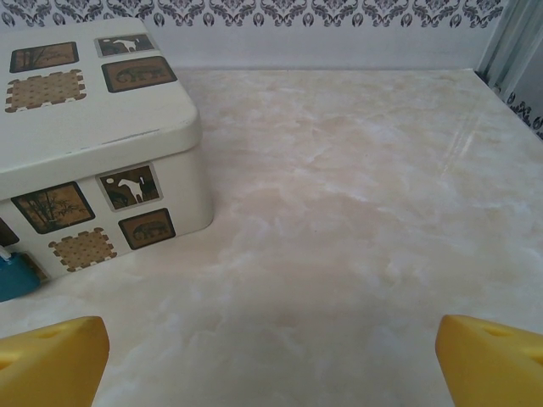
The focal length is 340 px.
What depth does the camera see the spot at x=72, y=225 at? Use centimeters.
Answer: 17.9 centimeters
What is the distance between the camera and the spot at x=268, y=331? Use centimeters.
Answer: 17.8 centimeters
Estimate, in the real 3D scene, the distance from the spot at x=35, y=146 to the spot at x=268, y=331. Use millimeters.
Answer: 145 millimeters
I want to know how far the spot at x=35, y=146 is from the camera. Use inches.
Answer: 6.0 inches
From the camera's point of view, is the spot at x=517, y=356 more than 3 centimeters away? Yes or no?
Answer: yes
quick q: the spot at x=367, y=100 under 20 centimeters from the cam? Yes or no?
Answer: no
